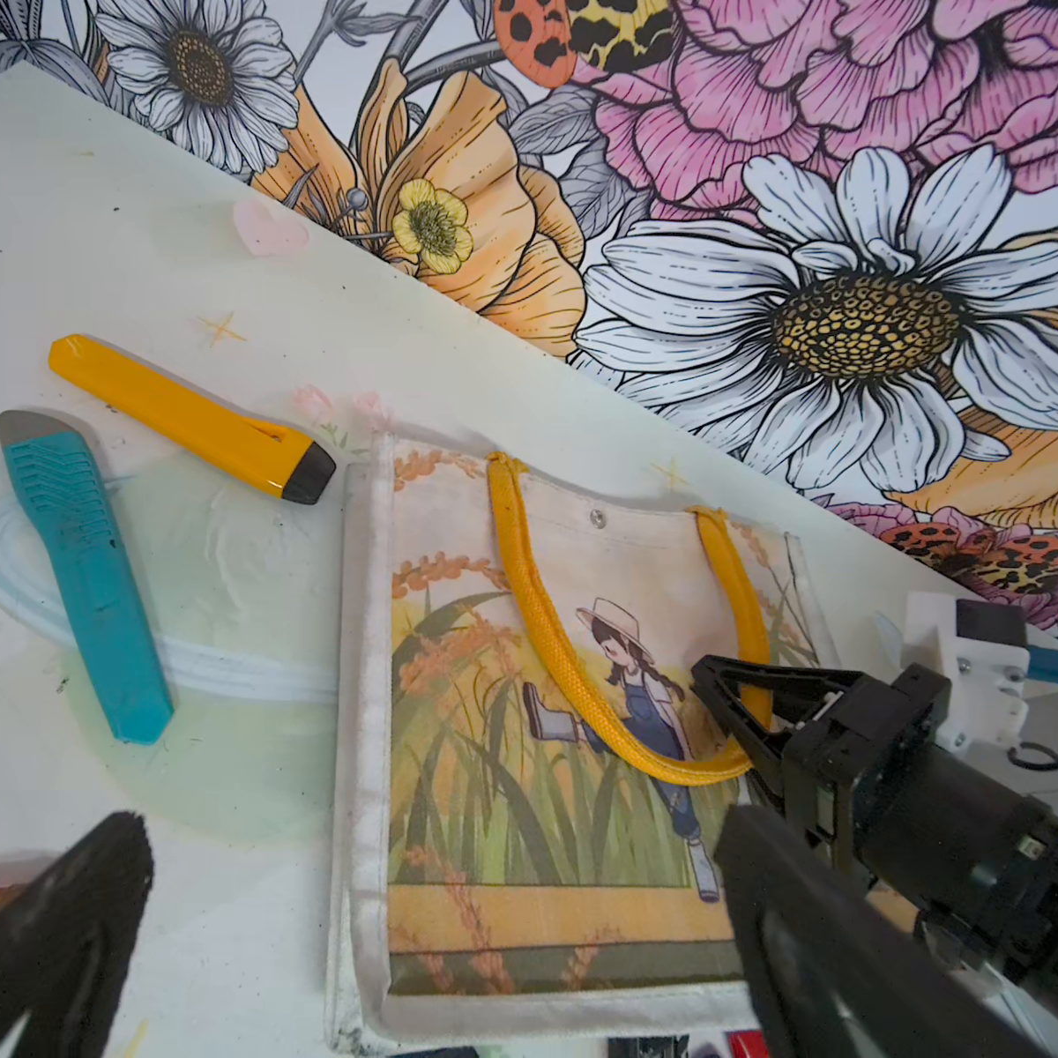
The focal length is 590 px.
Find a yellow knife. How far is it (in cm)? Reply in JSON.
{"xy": [186, 418], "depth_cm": 30.1}
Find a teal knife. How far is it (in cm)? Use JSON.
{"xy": [85, 577], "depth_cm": 25.1}
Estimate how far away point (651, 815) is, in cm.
26.5
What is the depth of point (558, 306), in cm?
42.4
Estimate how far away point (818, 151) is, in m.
0.32
